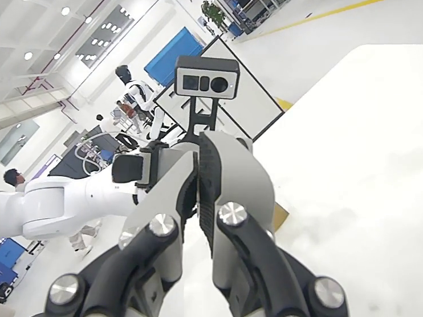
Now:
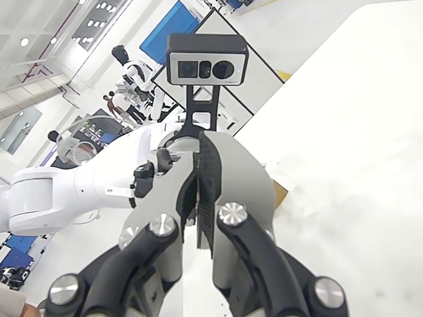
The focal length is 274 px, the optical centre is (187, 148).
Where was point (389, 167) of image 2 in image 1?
[382, 194]
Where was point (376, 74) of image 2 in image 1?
[370, 109]
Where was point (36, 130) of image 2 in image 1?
[31, 143]
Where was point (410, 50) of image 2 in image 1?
[401, 89]
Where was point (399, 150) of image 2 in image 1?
[391, 179]
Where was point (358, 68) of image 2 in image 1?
[354, 102]
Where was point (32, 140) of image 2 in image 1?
[26, 152]
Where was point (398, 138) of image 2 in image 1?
[390, 168]
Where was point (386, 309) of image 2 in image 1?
out of view
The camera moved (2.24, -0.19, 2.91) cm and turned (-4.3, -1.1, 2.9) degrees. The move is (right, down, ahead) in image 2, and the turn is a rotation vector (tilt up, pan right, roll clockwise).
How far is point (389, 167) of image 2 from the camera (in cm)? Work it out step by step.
Match in image 1: (382, 194)
Lens distortion: small
Corrected for the turn = (382, 194) rotated by (4.3, 1.1, -2.9) degrees = (390, 164)
Disparity in y = 164 - 167 = -3 px, too small to triangulate
Depth ~ 28.6 cm
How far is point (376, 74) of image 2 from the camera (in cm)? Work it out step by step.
Match in image 1: (370, 109)
Lens distortion: small
Corrected for the turn = (370, 109) rotated by (4.3, 1.1, -2.9) degrees = (378, 77)
Disparity in y = 77 - 74 = 3 px, too small to triangulate
Depth ~ 39.4 cm
